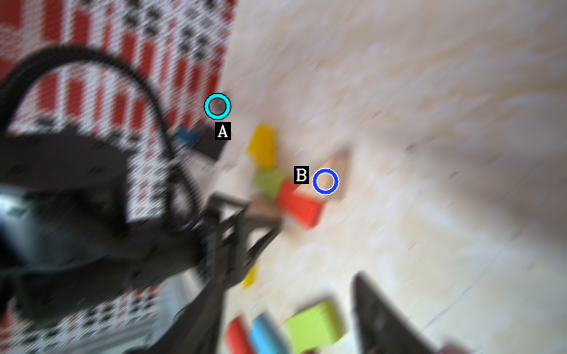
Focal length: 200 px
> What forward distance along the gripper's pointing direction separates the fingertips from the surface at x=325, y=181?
97 millimeters
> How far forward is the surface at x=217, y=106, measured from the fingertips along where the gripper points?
351 millimeters
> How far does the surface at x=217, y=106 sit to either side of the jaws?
left 140 millimeters
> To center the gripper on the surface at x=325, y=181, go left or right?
right
